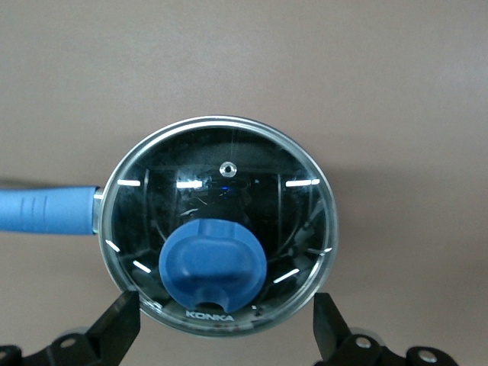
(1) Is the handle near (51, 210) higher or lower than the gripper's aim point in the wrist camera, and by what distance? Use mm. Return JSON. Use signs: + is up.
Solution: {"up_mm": 40}
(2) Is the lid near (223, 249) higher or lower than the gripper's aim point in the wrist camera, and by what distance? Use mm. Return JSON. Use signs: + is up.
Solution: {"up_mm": 24}
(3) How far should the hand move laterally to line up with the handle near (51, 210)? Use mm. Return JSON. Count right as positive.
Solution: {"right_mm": -132}
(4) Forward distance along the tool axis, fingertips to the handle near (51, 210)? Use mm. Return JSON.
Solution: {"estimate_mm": 54}
